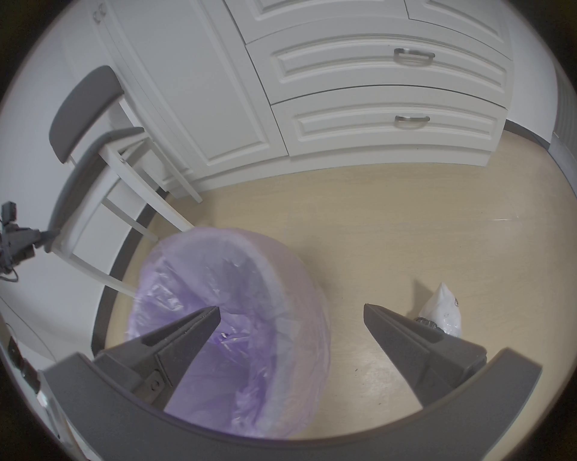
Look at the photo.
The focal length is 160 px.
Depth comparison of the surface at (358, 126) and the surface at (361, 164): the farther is the surface at (361, 164).
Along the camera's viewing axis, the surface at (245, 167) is 59.4 centimeters out.
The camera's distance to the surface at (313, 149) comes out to 47.1 centimeters.
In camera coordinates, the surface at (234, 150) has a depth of 51.9 centimeters.
